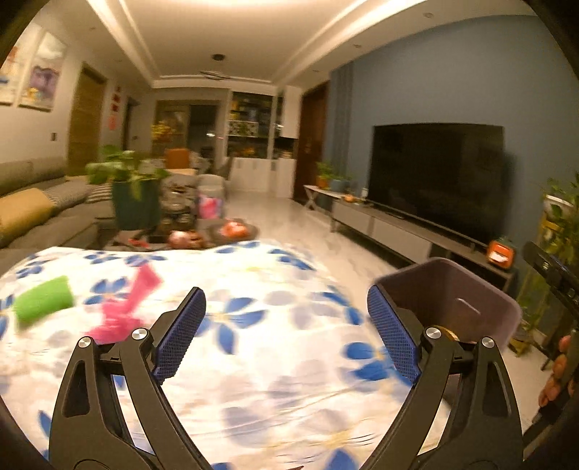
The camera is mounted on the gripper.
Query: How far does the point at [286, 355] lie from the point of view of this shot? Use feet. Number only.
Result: 0.7
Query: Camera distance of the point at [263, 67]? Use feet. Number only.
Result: 11.2
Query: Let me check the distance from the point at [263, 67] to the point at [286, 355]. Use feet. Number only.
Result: 15.1
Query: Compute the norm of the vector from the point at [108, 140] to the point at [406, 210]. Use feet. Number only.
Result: 14.6
